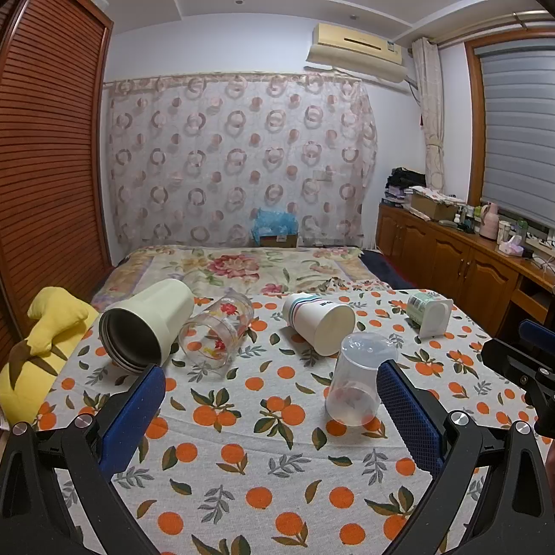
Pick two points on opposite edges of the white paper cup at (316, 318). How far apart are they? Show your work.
Actual size ≈ 5.7 cm
Edges: (303, 338), (329, 300)
Size in the image = sqrt((329 - 303)^2 + (338 - 300)^2) = 46 px
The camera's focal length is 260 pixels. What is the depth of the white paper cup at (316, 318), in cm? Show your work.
Depth = focal length * actual size / size in the image = 260 * 5.7 / 46 = 32.2 cm
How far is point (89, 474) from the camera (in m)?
0.040
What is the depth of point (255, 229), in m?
2.157
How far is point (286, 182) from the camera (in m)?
2.079
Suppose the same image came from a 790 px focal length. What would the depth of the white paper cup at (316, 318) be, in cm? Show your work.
Depth = focal length * actual size / size in the image = 790 * 5.7 / 46 = 97.9 cm
